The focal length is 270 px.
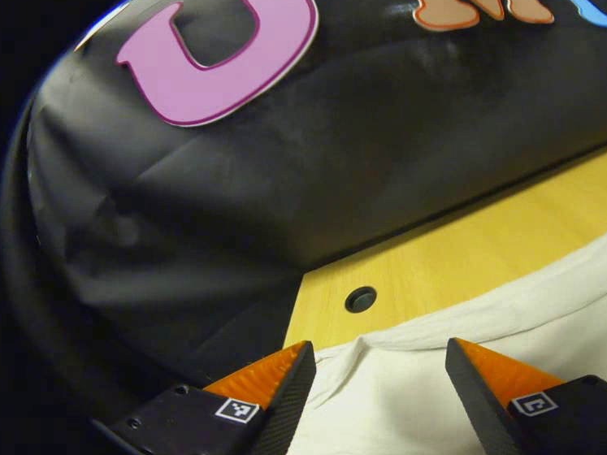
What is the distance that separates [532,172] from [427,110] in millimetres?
227

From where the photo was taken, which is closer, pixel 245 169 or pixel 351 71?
pixel 351 71

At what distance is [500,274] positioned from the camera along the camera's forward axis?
0.23 meters

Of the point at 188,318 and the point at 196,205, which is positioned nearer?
the point at 196,205

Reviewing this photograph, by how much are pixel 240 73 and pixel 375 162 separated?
197mm

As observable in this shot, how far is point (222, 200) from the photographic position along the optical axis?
1.085 ft

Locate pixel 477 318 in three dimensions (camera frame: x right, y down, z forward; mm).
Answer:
(168, 106, 203)

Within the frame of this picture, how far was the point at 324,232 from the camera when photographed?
1.219 ft

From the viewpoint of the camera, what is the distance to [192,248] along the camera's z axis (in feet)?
1.30

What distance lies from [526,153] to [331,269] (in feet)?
1.32

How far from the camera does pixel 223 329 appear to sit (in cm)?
49.8

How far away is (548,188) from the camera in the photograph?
0.27 metres

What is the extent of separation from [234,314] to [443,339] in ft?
1.32

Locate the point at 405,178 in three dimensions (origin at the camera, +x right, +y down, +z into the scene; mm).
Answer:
(124, -72, 302)

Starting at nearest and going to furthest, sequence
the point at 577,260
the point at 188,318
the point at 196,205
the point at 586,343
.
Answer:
the point at 586,343, the point at 577,260, the point at 196,205, the point at 188,318

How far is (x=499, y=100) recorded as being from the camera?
0.709 ft

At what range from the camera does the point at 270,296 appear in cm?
48.3

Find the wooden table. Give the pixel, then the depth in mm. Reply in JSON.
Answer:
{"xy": [476, 246], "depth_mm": 292}
